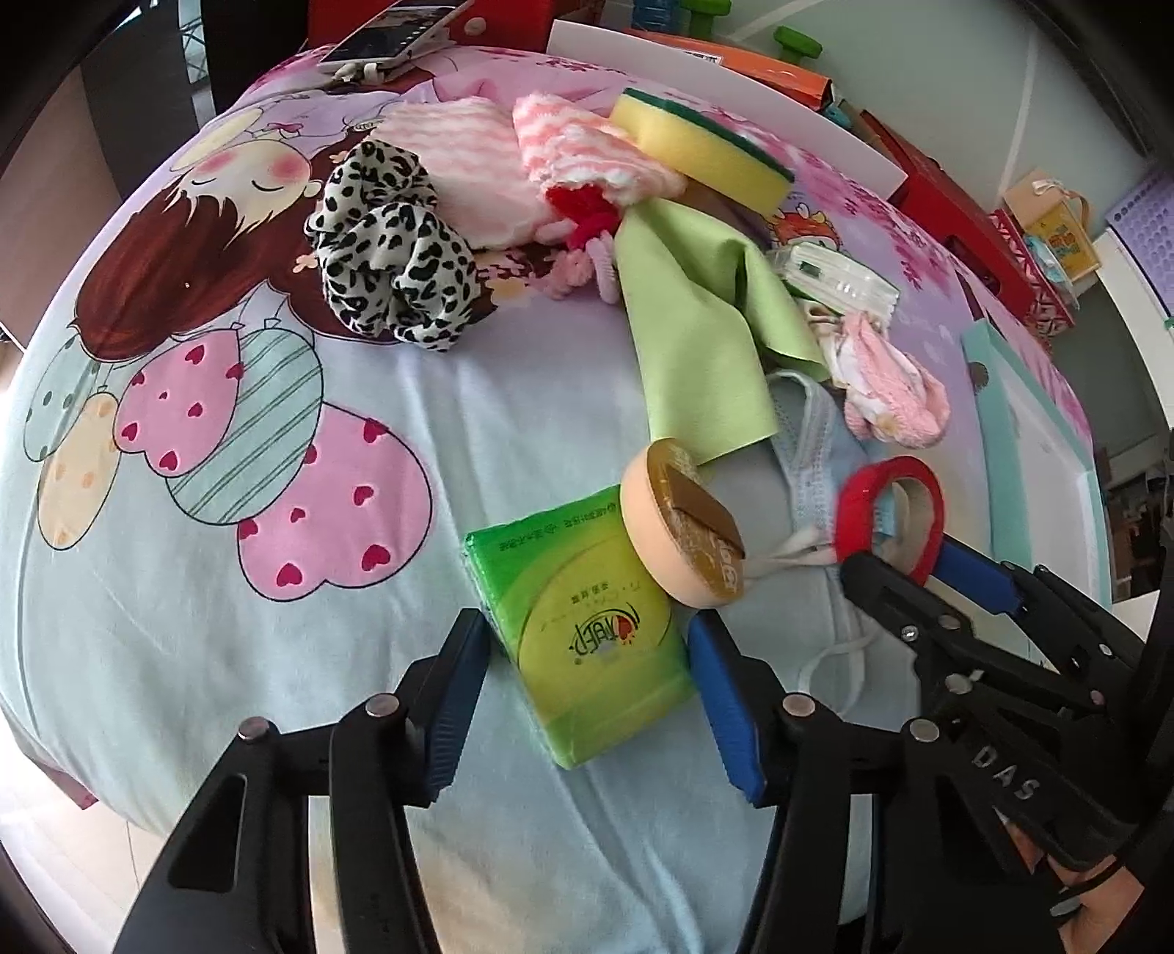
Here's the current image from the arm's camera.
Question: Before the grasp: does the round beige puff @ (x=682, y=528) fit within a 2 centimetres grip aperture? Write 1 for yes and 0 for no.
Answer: 0

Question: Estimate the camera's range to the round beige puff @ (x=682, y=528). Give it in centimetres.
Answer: Roughly 10.6 centimetres.

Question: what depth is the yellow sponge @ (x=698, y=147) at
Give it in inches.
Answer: 5.5 inches from the camera.

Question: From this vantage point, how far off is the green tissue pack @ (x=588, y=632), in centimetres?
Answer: It's roughly 10.5 centimetres from the lens.

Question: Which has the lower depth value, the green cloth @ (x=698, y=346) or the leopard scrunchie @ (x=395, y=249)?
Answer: the leopard scrunchie

